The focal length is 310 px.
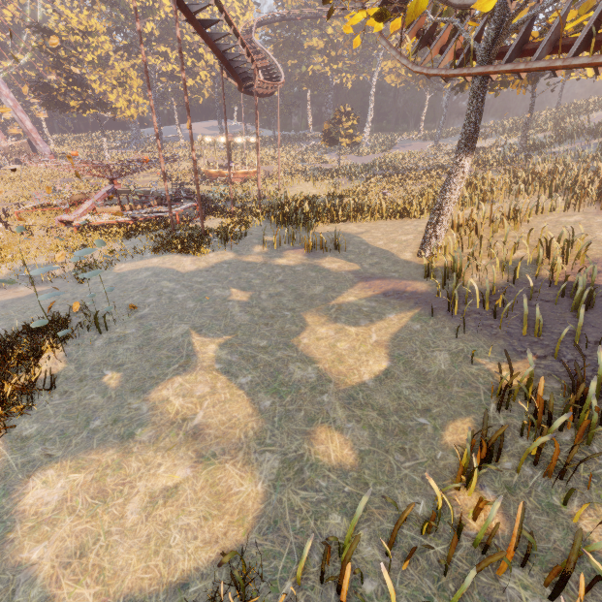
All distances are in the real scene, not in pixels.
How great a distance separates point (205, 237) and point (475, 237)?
1321 cm

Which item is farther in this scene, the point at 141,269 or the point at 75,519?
the point at 141,269

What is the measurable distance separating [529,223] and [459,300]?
8.36 m

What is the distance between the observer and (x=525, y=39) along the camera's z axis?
929 cm

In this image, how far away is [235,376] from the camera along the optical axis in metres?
7.25

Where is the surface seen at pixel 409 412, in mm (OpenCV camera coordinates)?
(2229, 2290, 6429)

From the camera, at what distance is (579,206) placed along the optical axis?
582 inches

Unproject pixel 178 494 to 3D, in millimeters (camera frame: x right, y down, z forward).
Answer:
(-1928, 3052, 4890)

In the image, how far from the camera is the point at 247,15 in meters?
70.7

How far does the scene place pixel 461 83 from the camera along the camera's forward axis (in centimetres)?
2615

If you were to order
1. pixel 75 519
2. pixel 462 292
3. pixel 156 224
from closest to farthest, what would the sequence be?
1. pixel 75 519
2. pixel 462 292
3. pixel 156 224

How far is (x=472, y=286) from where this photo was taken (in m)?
10.4

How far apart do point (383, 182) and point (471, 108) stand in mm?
20867

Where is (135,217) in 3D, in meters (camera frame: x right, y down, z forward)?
(-11.81, -5.94, 21.88)

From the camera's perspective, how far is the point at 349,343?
334 inches

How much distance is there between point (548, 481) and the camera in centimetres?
505

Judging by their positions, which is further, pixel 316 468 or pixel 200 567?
pixel 316 468

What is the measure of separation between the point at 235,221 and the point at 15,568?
68.7ft

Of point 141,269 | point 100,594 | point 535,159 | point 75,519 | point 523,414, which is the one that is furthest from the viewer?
point 535,159

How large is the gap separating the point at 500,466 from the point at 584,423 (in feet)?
4.70

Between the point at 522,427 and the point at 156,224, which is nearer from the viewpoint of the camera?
the point at 522,427

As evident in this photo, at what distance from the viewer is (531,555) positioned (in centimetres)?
425

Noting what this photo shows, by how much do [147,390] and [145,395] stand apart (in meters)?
0.14
